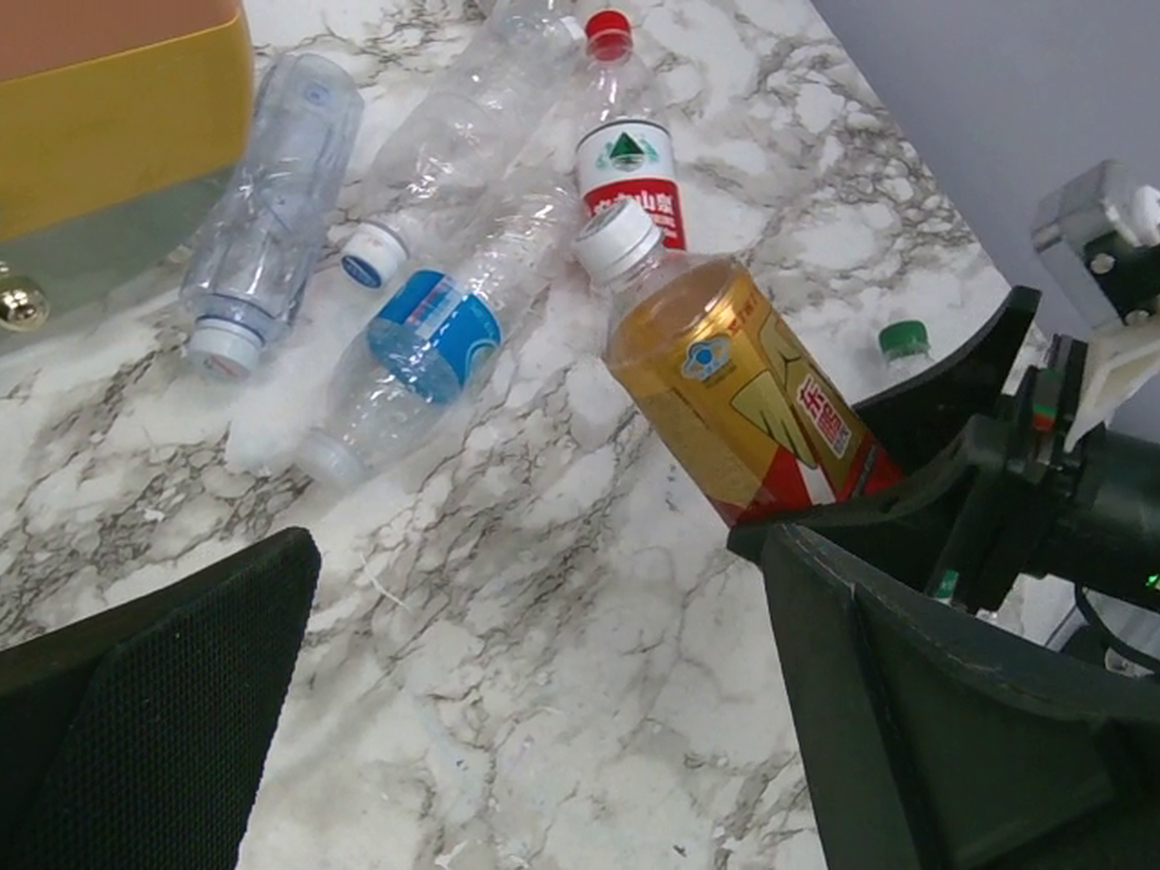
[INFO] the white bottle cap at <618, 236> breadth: 2 cm.
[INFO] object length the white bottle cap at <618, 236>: 3 cm.
